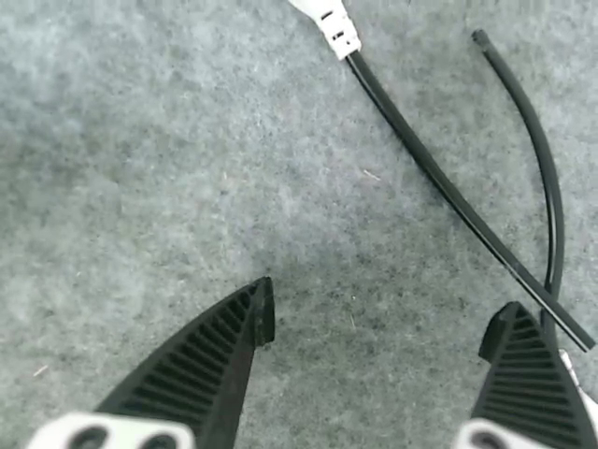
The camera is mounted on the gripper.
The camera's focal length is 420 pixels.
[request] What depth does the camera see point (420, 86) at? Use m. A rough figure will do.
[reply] 0.15 meters
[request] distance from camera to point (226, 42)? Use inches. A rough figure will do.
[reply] 6 inches
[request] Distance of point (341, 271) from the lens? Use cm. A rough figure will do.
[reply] 15 centimeters
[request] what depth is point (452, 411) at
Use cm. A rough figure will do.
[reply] 15 centimeters
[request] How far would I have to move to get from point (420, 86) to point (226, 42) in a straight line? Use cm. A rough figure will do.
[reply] 7 centimeters
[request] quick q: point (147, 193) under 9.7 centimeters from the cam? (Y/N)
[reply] N
